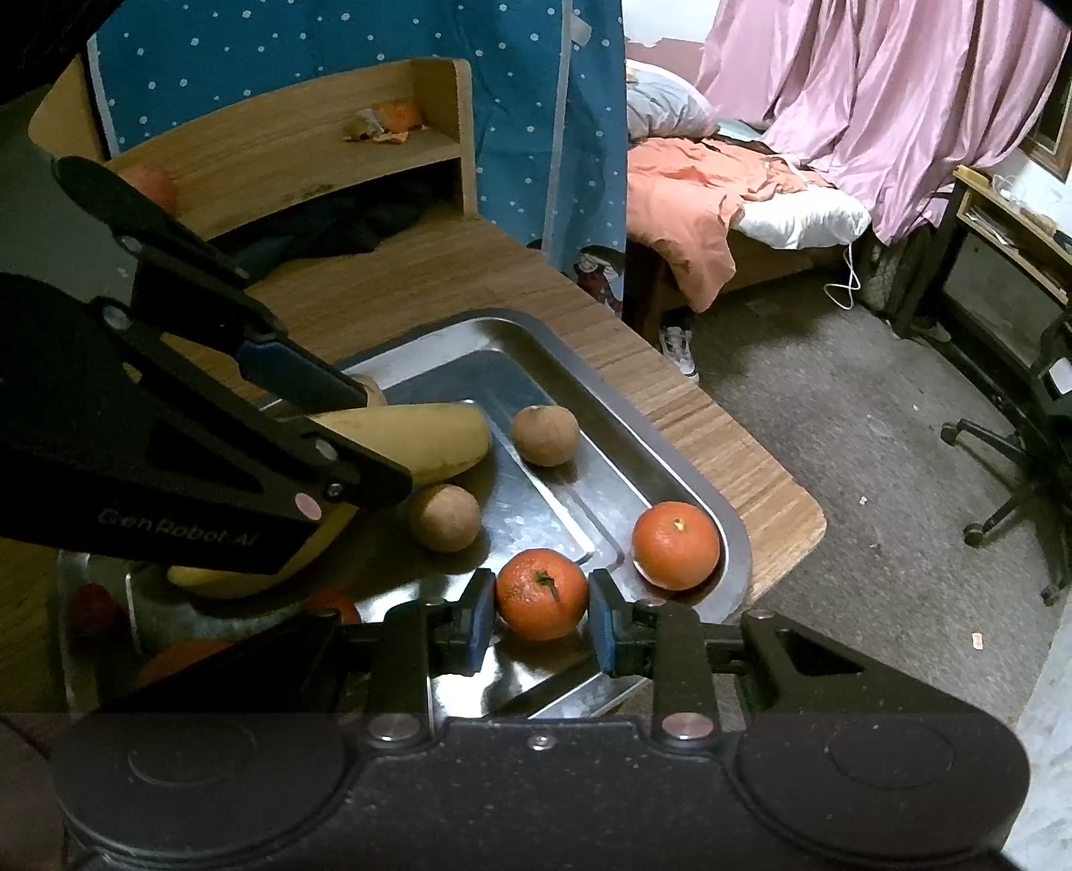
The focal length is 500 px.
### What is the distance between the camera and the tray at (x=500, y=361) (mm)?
260

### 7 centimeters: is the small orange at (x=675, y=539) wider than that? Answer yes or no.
no

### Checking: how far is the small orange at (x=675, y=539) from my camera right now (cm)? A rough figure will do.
17

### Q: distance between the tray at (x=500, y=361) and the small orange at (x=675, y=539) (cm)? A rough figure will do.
14

